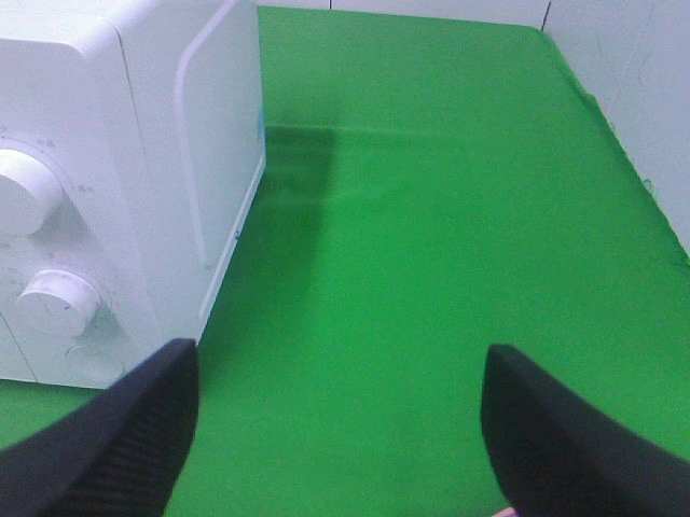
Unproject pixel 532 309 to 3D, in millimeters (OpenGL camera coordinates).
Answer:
(156, -59, -455)

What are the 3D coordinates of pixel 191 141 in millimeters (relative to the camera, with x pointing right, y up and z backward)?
(-96, 60, -335)

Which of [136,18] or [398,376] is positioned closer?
[136,18]

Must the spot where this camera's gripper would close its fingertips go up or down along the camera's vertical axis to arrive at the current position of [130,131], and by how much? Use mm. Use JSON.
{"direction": "up", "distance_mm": 82}

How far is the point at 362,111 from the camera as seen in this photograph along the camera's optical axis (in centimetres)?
70.3

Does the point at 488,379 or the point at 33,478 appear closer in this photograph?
the point at 33,478

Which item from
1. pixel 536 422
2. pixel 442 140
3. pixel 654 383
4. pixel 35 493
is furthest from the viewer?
pixel 442 140

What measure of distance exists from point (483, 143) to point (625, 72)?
0.187 metres

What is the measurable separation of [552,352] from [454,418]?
0.344 feet

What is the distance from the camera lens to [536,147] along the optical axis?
2.164 ft

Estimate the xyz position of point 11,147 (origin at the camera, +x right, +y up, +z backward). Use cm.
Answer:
(-14.8, 4.1, -24.0)

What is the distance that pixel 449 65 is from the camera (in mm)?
830

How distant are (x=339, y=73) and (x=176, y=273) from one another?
0.525 meters

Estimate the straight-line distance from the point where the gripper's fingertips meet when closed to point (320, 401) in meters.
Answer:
0.269

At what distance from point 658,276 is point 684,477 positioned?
0.485 m

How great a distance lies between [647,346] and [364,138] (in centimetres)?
37.3

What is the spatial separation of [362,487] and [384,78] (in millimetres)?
595

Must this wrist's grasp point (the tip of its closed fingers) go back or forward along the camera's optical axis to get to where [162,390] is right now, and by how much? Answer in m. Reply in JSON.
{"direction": "back", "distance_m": 0.026}

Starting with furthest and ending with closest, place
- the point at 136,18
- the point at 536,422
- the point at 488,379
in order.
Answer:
the point at 136,18
the point at 488,379
the point at 536,422

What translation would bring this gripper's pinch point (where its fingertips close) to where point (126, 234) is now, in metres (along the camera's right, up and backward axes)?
(-0.110, 0.034, -0.150)

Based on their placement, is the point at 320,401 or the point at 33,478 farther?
the point at 320,401

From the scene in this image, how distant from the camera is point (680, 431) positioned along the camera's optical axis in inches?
14.73

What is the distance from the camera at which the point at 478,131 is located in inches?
26.74

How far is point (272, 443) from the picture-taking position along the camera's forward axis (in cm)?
35.1

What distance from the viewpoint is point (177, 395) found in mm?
103

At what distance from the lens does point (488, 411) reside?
0.385 ft

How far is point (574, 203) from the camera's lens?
1.888ft
